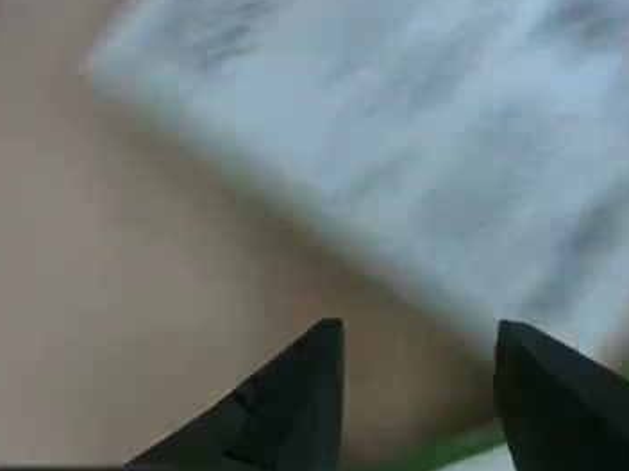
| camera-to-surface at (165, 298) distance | 13 centimeters |
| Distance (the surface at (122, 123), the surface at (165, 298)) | 4 centimeters |
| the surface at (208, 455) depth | 6 centimeters |
